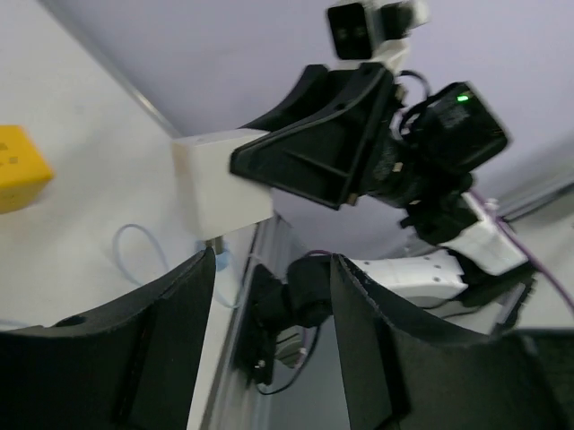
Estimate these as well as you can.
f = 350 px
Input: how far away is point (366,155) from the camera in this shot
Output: About 24.1 centimetres.
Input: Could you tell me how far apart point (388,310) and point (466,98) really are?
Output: About 23.9 centimetres.
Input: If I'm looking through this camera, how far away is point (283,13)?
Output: About 56.0 centimetres.
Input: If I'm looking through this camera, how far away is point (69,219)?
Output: About 37.7 centimetres.
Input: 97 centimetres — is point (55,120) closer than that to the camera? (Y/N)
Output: Y.
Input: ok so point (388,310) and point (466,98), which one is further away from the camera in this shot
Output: Point (466,98).
